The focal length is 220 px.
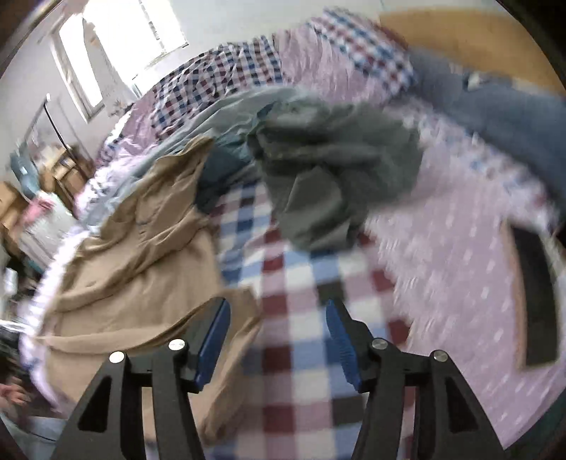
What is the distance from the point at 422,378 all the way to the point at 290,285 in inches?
5.39

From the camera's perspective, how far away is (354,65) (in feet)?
1.393

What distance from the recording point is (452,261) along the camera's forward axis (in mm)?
146

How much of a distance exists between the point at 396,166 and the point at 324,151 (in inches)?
3.37

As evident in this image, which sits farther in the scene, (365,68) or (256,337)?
(365,68)

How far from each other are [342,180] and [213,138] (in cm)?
22.8

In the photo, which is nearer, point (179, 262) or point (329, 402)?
point (329, 402)

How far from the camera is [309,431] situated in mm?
107

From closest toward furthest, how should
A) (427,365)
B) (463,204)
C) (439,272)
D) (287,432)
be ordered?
(427,365), (287,432), (439,272), (463,204)

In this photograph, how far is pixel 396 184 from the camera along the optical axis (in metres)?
0.214

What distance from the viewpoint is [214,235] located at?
0.272 metres

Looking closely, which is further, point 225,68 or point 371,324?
point 225,68

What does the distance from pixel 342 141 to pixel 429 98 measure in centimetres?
52.5

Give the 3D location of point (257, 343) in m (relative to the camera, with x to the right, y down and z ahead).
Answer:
(-0.017, 0.078, 0.162)

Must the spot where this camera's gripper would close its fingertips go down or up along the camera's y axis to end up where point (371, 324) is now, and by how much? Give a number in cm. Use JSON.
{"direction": "down", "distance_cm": 2.2}

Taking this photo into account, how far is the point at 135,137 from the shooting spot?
2.244 feet

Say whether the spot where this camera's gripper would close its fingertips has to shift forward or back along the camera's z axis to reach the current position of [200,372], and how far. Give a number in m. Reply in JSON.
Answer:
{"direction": "back", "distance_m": 0.064}

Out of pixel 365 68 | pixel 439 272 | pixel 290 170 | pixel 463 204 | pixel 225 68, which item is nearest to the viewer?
pixel 439 272

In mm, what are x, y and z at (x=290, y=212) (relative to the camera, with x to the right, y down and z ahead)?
(13, -38, 241)

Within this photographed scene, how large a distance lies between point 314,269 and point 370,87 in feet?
1.799

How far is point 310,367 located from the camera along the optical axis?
0.453 ft

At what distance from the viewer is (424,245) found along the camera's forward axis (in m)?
0.165

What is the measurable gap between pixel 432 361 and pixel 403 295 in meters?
0.099

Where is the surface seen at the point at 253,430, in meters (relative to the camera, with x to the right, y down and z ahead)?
(-0.019, 0.136, 0.117)

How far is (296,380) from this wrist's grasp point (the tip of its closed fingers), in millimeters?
61

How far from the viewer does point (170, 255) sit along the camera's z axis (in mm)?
245

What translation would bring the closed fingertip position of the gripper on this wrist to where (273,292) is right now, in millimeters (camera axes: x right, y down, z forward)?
(-6, 4, 57)
